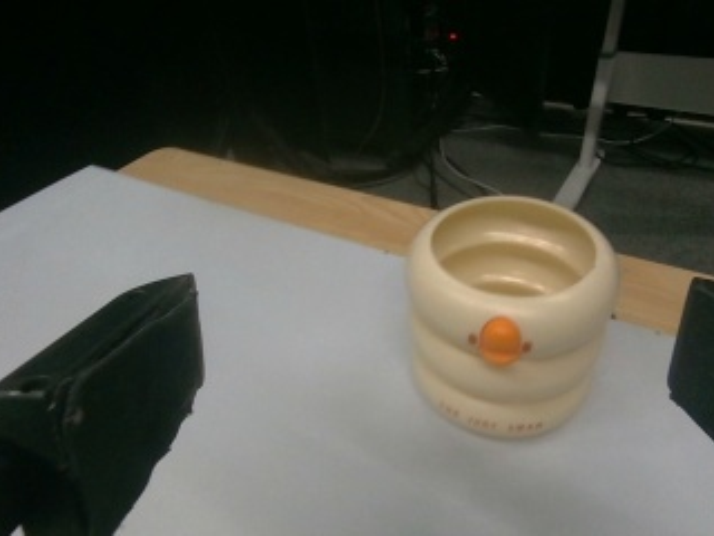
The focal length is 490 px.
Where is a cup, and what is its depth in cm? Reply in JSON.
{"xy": [512, 271], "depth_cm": 28.6}
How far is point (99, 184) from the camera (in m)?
0.53
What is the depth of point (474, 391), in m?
0.24
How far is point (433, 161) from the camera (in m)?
1.83
